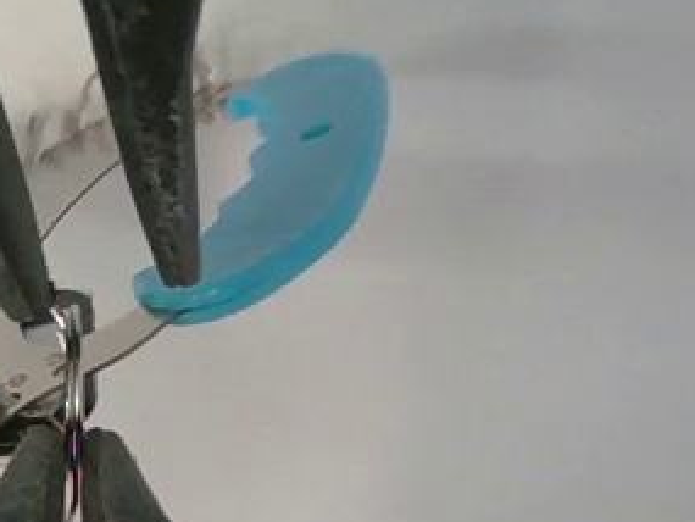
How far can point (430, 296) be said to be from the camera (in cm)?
36.1

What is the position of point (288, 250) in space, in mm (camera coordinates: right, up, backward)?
(-10, 2, -173)

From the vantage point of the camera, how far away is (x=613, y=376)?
1.285 feet

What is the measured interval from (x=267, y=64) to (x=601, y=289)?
13.9 cm

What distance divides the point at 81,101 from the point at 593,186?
0.539 ft

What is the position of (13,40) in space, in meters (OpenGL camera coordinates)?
(-0.095, 0.064, -0.291)

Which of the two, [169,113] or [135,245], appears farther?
[135,245]

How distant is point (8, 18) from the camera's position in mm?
289

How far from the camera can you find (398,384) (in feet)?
1.215

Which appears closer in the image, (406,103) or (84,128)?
(84,128)

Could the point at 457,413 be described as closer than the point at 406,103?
No

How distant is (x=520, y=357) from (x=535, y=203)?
0.055m

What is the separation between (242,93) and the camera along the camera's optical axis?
30.3cm

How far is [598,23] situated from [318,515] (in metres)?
0.186

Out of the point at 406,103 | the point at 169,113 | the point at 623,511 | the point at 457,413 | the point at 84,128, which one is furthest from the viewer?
the point at 623,511

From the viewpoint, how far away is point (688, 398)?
1.324ft

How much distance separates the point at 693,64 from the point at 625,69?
21 mm

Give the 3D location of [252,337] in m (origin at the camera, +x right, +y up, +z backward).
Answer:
(-0.032, -0.025, -0.349)

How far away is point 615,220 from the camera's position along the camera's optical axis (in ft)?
1.206

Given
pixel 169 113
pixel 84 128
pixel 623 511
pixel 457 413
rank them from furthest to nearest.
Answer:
pixel 623 511 → pixel 457 413 → pixel 84 128 → pixel 169 113

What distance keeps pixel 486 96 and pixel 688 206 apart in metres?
0.081

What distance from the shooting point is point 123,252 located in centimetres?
32.4

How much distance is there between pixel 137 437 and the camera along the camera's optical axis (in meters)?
0.351
